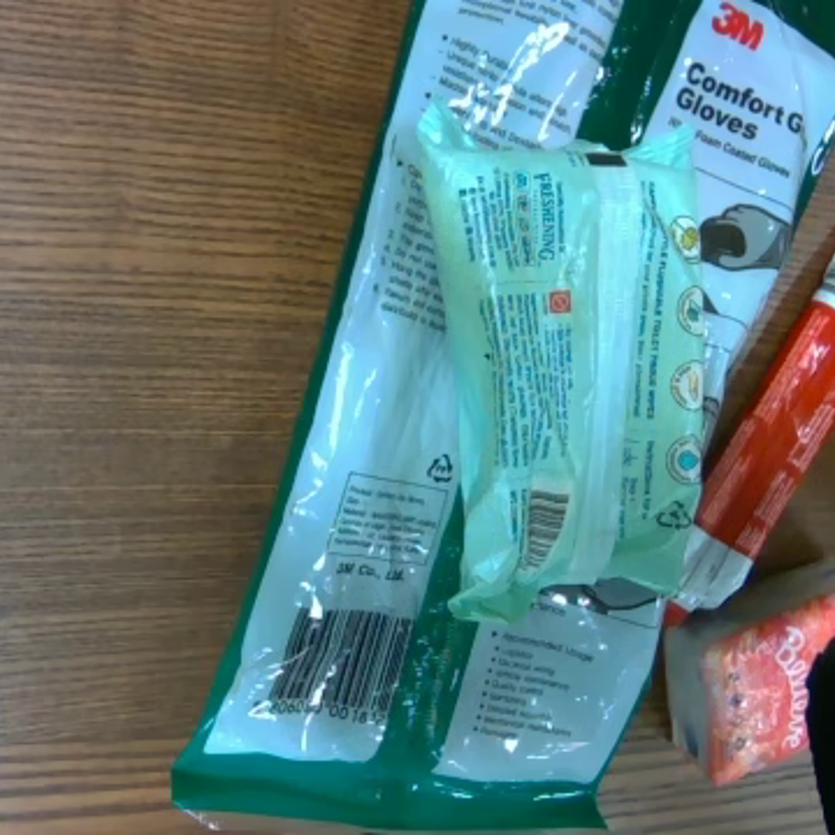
The glove pack at (x=349, y=534), left of the hand or right of it? Answer: left
Work out how far the glove pack at (x=349, y=534) is from the camera's viewpoint. Answer in cm. Answer: about 20 cm
